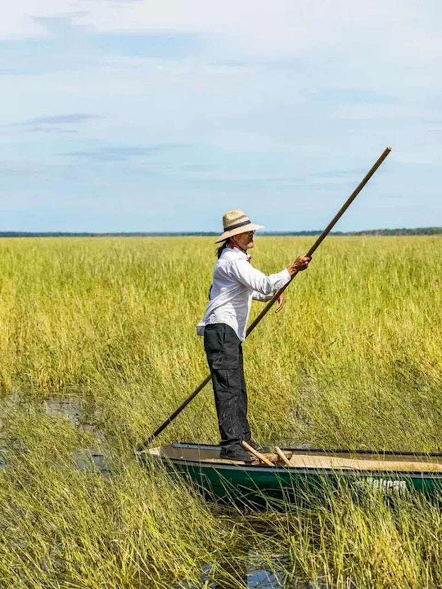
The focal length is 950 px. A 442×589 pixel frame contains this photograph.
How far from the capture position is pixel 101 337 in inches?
427

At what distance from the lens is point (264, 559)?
481cm

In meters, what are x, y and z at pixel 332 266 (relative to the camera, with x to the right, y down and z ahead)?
(2.02, -0.51, 17.20)

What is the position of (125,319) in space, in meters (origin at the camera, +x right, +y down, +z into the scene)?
(-1.17, 0.31, 11.67)

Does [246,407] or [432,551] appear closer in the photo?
[432,551]

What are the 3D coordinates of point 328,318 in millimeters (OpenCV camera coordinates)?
(1221, 276, 10812)

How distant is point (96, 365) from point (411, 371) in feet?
10.9

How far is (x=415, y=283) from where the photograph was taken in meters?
14.5

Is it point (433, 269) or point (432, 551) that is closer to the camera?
point (432, 551)

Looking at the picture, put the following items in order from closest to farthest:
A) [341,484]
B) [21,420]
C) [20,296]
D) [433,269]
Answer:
1. [341,484]
2. [21,420]
3. [20,296]
4. [433,269]

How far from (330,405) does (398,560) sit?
315 centimetres

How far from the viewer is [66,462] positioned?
6.32 metres

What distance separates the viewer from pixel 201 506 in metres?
5.38

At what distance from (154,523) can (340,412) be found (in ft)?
9.09

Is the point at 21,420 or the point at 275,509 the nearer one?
the point at 275,509

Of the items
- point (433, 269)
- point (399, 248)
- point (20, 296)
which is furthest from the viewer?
point (399, 248)

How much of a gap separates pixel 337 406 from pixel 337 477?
236 centimetres

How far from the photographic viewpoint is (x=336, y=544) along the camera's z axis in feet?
15.2

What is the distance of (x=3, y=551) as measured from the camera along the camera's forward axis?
190 inches

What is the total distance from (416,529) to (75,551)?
5.60ft

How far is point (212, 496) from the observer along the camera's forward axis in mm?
5730

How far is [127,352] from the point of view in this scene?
10.2 m

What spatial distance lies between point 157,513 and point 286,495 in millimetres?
892
